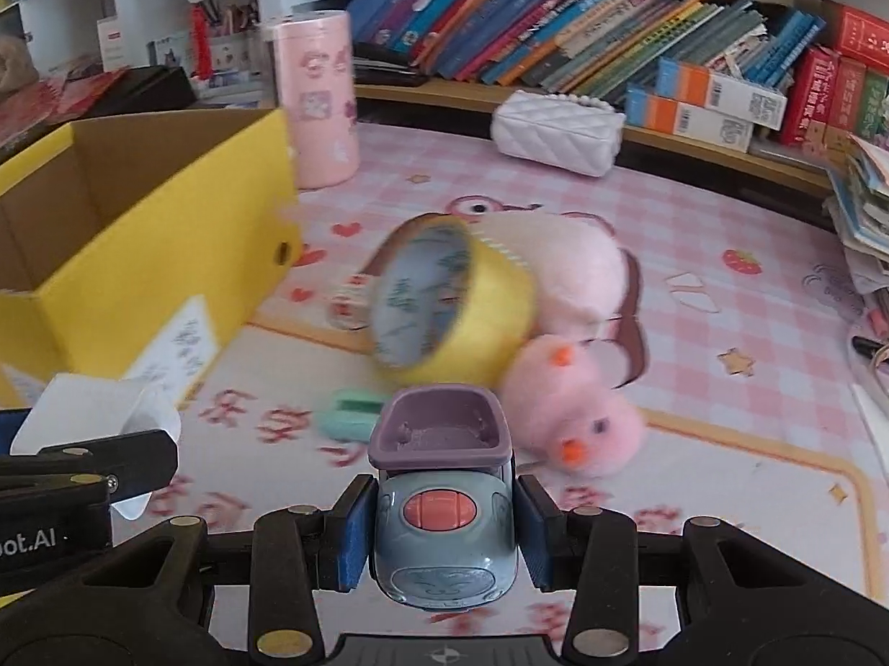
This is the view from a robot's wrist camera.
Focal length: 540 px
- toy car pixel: (444,515)
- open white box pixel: Not visible.
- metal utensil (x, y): Metal utensil not found.
